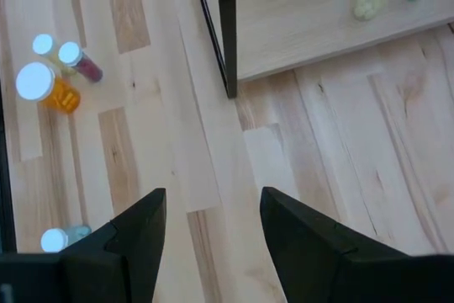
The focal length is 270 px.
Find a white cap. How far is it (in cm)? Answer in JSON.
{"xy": [35, 80], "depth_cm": 30.9}
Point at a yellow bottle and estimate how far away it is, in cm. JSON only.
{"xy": [44, 45], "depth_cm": 31.9}
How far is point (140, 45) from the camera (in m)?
0.368
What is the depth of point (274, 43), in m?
0.292
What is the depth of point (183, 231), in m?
0.323
